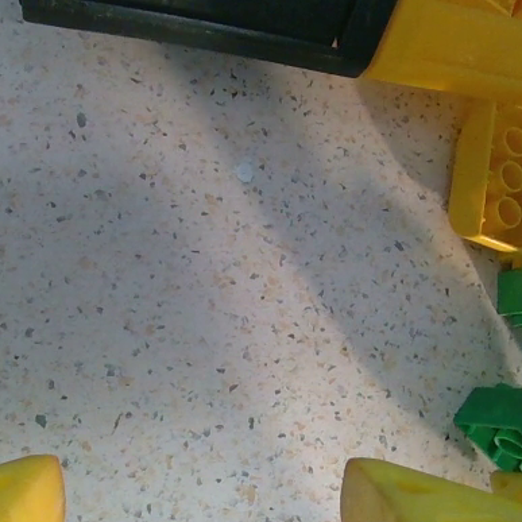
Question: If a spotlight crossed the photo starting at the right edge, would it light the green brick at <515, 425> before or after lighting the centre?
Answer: before

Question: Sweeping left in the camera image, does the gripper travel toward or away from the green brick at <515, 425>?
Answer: away from

